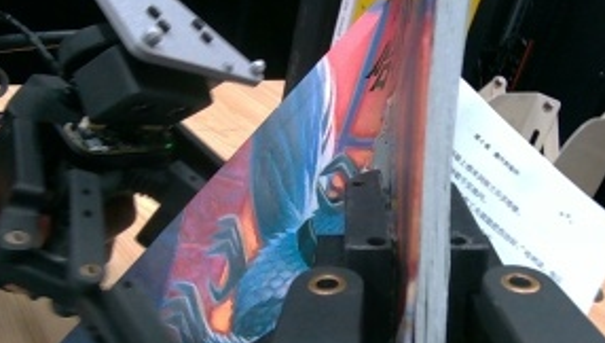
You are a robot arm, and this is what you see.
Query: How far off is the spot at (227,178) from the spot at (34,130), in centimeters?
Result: About 7.6 cm.
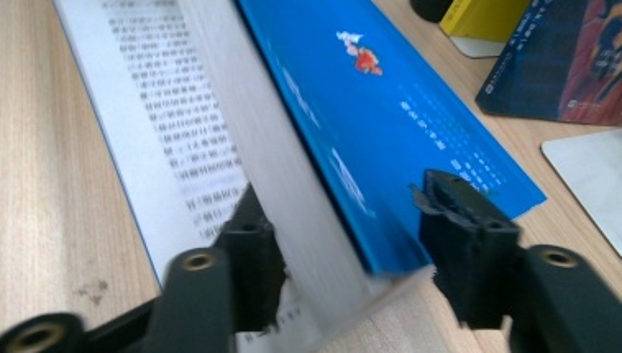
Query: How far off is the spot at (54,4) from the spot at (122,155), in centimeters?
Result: About 11.2 cm.
